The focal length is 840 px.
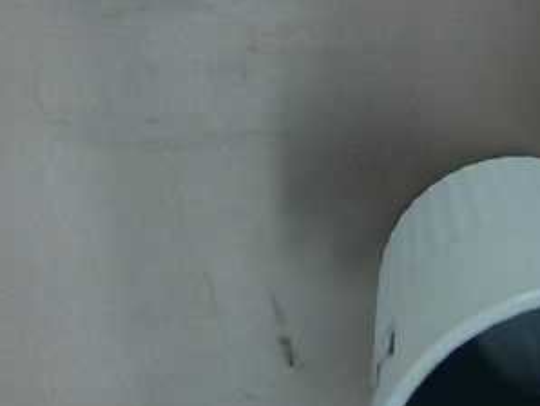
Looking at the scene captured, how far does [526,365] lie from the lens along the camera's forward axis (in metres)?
0.24

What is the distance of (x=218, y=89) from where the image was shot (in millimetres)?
229

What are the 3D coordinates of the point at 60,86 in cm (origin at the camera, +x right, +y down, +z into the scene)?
(-5.6, -3.2, 23.4)

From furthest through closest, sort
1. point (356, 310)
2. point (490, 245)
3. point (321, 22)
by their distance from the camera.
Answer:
1. point (356, 310)
2. point (321, 22)
3. point (490, 245)

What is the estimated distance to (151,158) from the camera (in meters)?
0.24

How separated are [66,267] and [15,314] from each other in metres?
0.02

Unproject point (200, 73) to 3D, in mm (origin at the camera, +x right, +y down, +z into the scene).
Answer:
(-18, -35, 228)

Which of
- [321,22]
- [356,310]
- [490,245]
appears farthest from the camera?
[356,310]

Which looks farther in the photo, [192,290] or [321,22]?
[192,290]

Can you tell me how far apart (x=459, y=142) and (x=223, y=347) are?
92 mm

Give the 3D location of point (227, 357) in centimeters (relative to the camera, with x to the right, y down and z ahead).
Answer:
(-1.2, 4.6, 25.4)

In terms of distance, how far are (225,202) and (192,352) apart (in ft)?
0.16

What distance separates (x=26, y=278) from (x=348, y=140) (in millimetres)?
102

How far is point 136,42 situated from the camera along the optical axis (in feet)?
0.75

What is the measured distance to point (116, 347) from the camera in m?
0.26

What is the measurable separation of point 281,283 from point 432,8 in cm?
8.9

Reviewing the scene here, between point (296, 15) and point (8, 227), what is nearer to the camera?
point (296, 15)

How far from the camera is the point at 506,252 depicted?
156mm

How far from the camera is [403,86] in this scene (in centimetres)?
22.2

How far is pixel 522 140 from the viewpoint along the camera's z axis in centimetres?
22.3

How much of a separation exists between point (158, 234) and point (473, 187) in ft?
0.30

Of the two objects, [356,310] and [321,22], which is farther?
[356,310]

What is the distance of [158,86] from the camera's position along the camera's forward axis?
230mm
